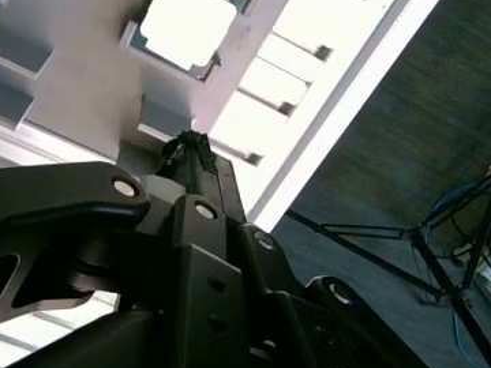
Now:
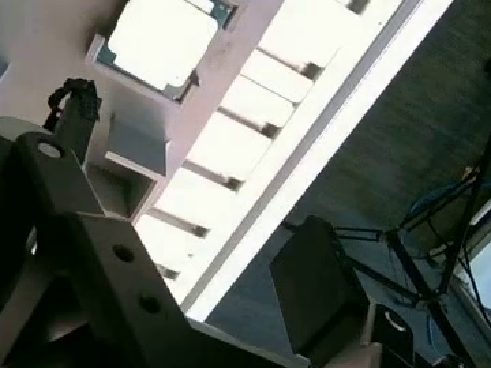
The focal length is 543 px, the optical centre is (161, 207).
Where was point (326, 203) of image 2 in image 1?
[347, 201]
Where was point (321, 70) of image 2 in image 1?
[331, 51]
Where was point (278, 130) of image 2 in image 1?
[293, 107]
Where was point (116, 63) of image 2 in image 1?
[147, 46]
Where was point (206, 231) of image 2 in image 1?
hidden
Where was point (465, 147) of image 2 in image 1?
[488, 146]
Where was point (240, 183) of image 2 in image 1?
[260, 158]
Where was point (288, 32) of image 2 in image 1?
[300, 16]
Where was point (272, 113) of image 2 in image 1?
[287, 92]
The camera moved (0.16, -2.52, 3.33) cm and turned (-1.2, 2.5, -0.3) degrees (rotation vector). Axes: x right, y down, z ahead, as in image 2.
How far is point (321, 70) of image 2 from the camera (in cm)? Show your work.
In image 1: (331, 51)
Lens distortion: small
With the camera's turn undone = (331, 51) rotated by (1.2, -2.5, 0.3) degrees = (307, 41)
Parallax in y = 41 - 70 = -29 px
Pixels from centre = 41 - 207 = -166 px
Depth = (focal length * move down - pixels from centre * move ahead) / parallax = (543 * (-2.52) - (-166) * 3.33) / (-29) = (-1368.36 - (-552.78)) / (-29) = -815.58 / (-29) = 28.1 cm
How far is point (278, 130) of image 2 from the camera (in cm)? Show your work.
In image 1: (293, 107)
Lens distortion: small
With the camera's turn undone = (293, 107) rotated by (1.2, -2.5, 0.3) degrees = (269, 97)
Parallax in y = 97 - 130 = -33 px
Pixels from centre = 97 - 207 = -110 px
Depth = (focal length * move down - pixels from centre * move ahead) / parallax = (543 * (-2.52) - (-110) * 3.33) / (-33) = (-1368.36 - (-366.3)) / (-33) = -1002.06 / (-33) = 30.4 cm
